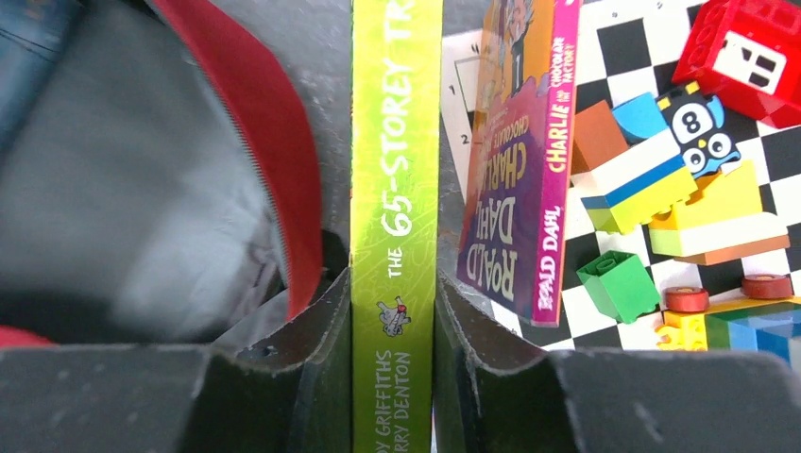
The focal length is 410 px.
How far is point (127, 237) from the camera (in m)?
0.271
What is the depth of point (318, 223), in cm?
26.3
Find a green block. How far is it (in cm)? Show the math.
Location: (619, 285)
Opposite edges: (593, 302), (646, 272)
Apparent size = sqrt((646 - 593)**2 + (302 - 272)**2) = 61 px
Real size ~ 4.2 cm
Depth = focal length * real size / apparent size = 410 * 4.2 / 61 = 28.2 cm
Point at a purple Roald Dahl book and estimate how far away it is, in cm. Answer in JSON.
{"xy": [519, 160], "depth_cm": 19.8}
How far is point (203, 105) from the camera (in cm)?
27.3
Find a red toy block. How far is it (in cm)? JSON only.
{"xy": [746, 57], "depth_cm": 31.3}
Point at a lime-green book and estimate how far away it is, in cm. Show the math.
Location: (395, 170)
Opposite edges: (350, 226), (436, 226)
Apparent size = 436 - 350 = 86 px
Real size ~ 2.2 cm
Depth = focal length * real size / apparent size = 410 * 2.2 / 86 = 10.5 cm
